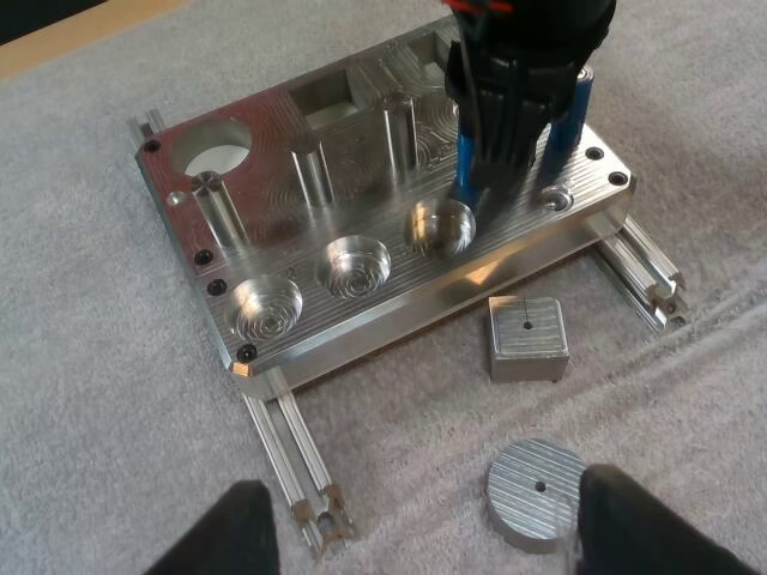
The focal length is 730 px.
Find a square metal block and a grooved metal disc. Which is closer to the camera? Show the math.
Square metal block: at (529, 342), depth: about 39.2 cm
Grooved metal disc: at (533, 478), depth: about 35.4 cm
Compare the depths: 35.4 < 39.2
Answer: grooved metal disc
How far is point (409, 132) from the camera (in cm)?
40.6
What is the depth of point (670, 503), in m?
0.37
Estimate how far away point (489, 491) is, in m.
0.35
